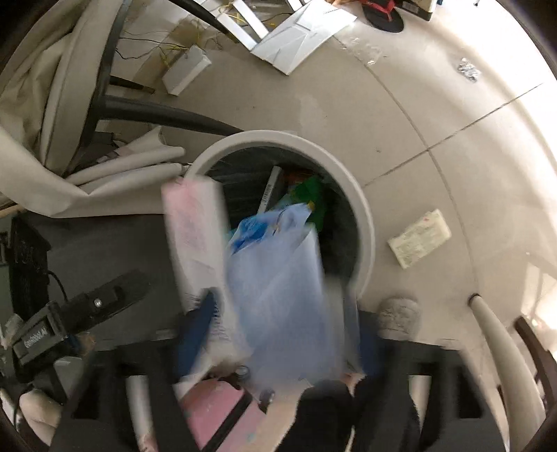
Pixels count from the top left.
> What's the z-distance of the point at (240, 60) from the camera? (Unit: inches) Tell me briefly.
Relative to the camera, the point at (240, 60) sits at a depth of 16.7 in.
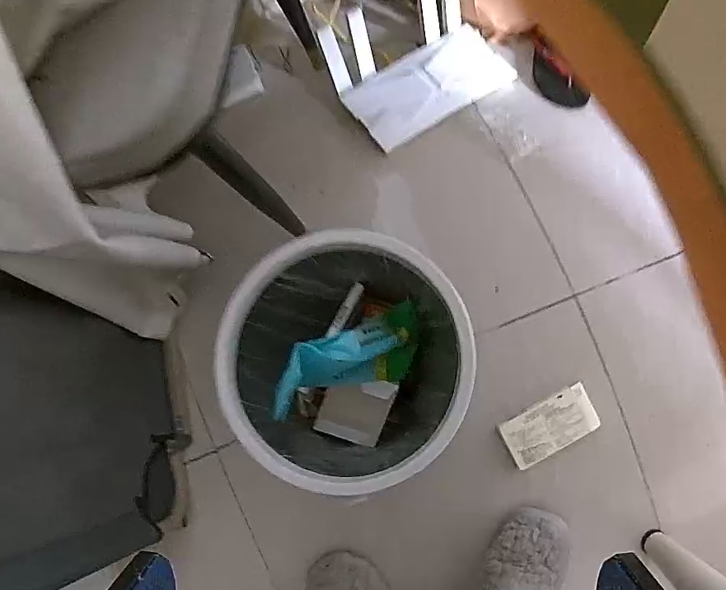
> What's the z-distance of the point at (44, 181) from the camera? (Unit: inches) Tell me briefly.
Relative to the camera, the point at (44, 181) sits at a depth of 14.2 in.
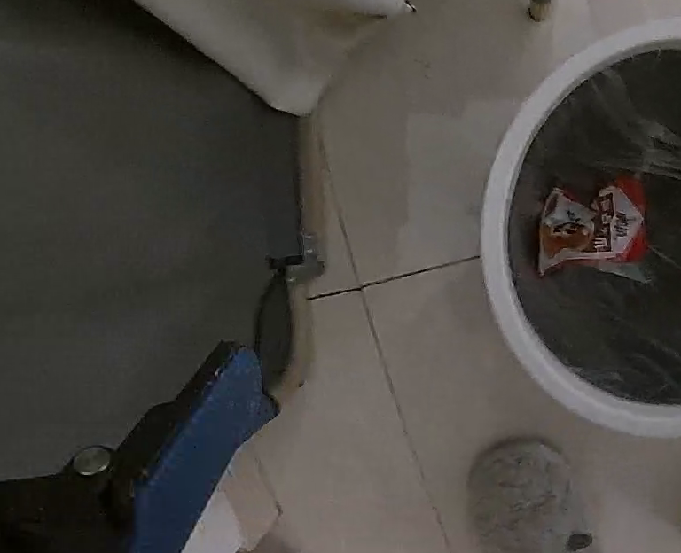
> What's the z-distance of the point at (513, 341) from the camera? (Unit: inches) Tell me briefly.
Relative to the camera, the point at (513, 341) sits at a depth of 11.6 in.
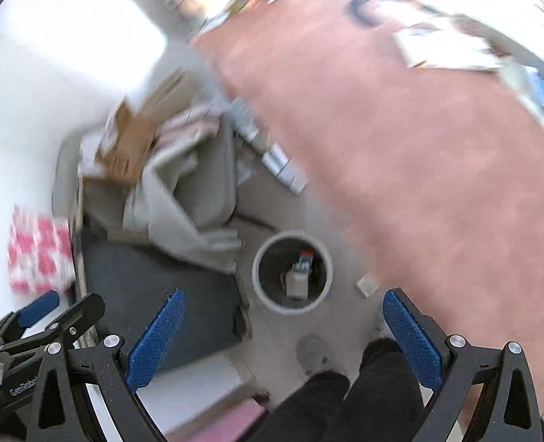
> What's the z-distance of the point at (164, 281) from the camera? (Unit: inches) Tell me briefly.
Relative to the camera, the point at (164, 281) sits at a depth of 26.8 in.
